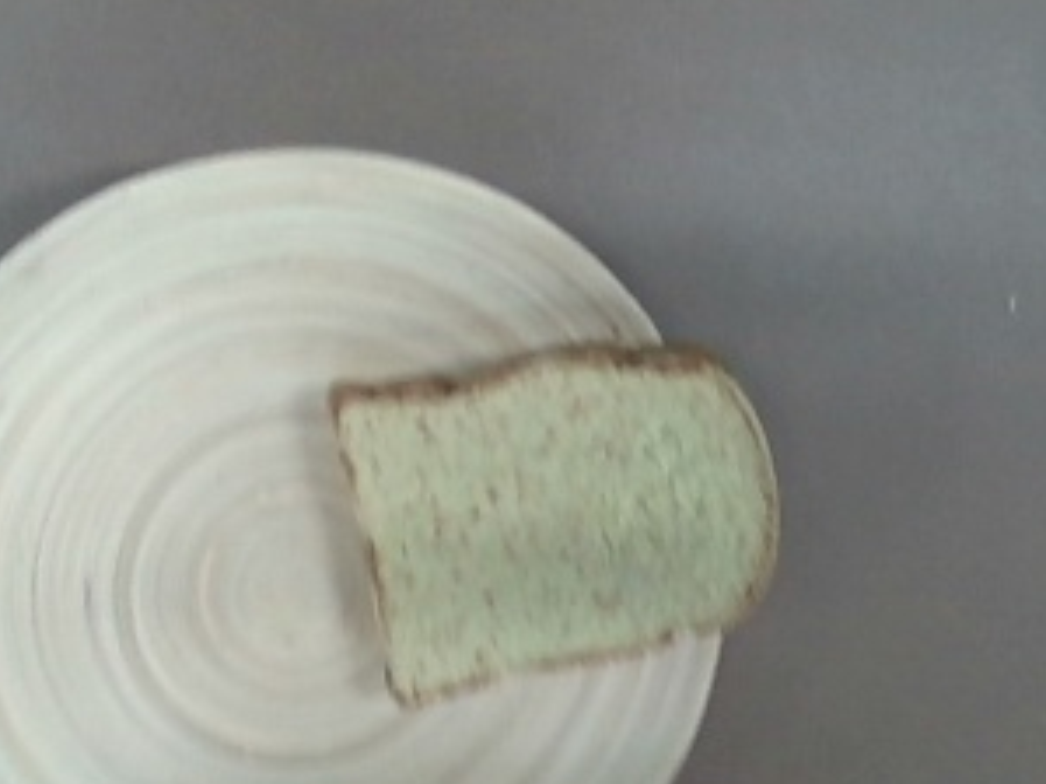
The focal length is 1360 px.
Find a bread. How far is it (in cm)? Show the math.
Pixel: (561, 505)
Opposite edges: (370, 547), (771, 464)
Apparent size = sqrt((771 - 370)^2 + (547 - 464)^2) = 409 px
Physical size ≈ 13.9 cm
Distance = focal length * physical size / apparent size = 1360 * 13.9 / 409 = 46.2 cm
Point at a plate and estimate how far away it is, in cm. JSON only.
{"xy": [141, 733], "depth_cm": 48.6}
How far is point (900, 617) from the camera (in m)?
0.561
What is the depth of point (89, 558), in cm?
46.6
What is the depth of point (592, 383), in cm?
44.9
